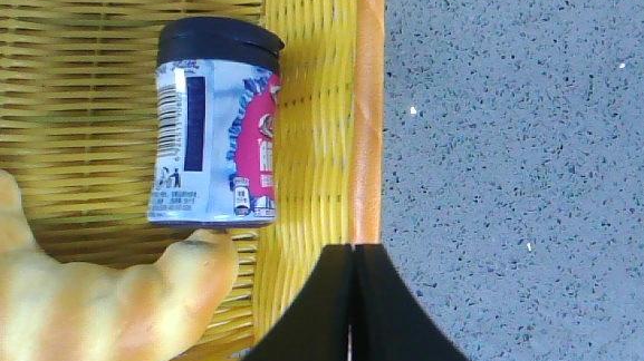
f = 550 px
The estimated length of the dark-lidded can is 8 cm.
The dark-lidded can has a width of 4 cm.
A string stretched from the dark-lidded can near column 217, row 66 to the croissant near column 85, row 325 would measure 10 cm.
